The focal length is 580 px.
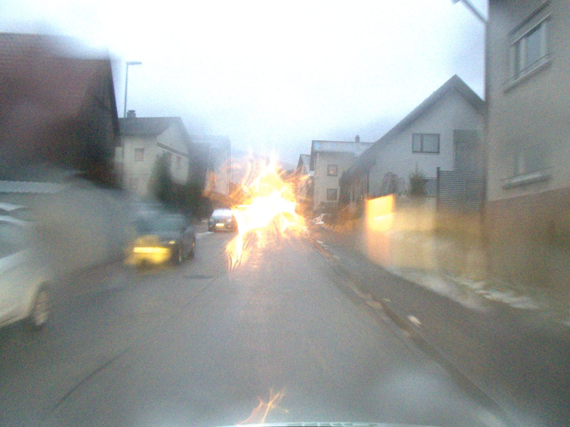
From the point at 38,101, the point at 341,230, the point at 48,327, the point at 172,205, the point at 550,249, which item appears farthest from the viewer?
the point at 172,205

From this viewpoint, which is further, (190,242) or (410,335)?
(190,242)

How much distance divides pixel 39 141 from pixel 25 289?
48.5 ft

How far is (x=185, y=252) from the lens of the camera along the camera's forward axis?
1600 cm

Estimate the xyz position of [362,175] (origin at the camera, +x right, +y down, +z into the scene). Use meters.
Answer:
(5.52, -2.60, 40.92)

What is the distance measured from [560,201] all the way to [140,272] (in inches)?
411

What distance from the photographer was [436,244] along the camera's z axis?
19967 millimetres

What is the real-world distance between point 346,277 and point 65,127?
12254 mm

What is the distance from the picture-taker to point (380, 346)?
645cm

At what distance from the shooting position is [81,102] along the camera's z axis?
20627 millimetres

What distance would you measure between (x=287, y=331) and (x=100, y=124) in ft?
62.6

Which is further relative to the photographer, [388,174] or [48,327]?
[388,174]

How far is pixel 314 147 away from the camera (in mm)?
70696

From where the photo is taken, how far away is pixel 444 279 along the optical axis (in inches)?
476

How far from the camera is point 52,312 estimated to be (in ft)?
25.6

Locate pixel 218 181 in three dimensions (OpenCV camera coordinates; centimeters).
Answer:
(-897, -410, 7749)

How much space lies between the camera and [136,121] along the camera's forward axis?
52715 millimetres

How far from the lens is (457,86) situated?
123 feet

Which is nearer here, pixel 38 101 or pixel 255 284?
pixel 255 284

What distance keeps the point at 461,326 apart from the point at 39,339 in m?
5.10

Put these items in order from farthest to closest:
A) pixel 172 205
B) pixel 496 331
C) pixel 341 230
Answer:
pixel 172 205, pixel 341 230, pixel 496 331

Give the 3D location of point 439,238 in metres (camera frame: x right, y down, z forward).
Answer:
(5.34, 0.82, 19.71)

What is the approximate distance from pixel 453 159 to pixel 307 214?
3324 cm
